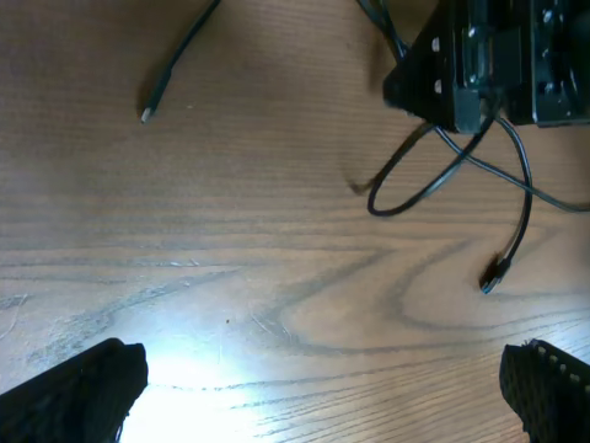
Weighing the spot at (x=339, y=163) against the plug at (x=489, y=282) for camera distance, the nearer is the spot at (x=339, y=163).
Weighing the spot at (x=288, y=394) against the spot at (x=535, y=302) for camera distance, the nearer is the spot at (x=288, y=394).
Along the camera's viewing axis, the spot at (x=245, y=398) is 0.257 meters out.
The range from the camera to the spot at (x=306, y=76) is 0.265 meters.
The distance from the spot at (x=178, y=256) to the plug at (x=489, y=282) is 0.254 meters.
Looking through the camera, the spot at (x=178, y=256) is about 0.239 meters away.
